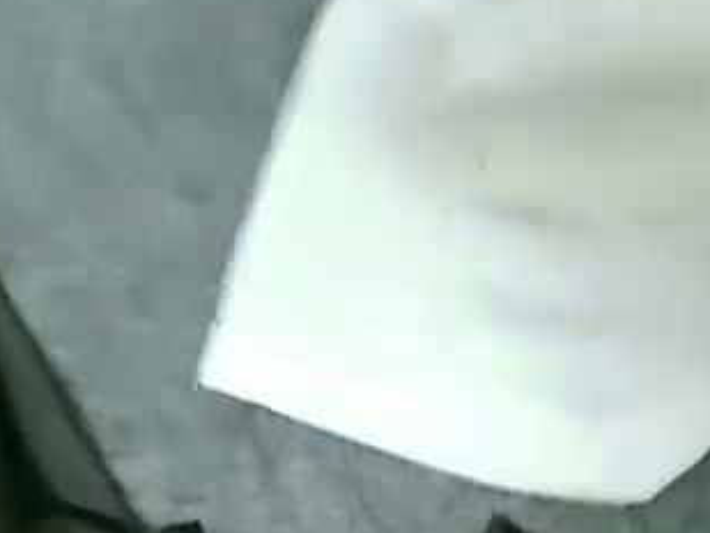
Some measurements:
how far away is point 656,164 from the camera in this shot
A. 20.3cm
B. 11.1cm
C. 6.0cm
A
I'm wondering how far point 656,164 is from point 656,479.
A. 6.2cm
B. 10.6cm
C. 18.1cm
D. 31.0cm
A
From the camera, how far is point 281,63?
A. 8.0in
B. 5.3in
A
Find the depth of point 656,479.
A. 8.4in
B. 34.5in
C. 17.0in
A
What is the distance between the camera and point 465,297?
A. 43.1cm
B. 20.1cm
B
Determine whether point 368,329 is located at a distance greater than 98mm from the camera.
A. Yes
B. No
A
